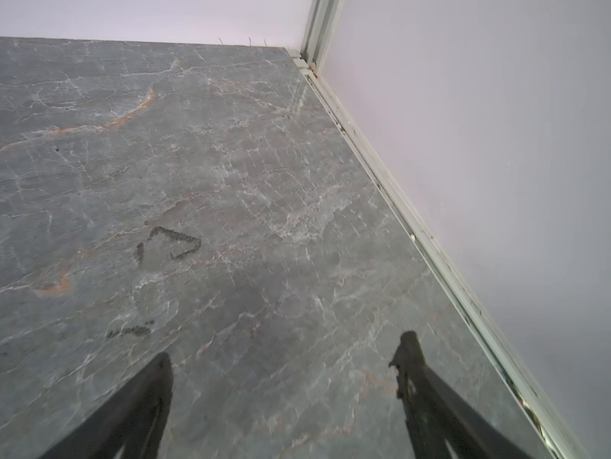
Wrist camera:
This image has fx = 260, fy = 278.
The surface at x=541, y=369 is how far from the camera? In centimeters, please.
28.0 cm.
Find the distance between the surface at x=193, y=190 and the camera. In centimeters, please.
23.5 cm.
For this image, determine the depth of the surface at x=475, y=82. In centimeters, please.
27.1 cm.
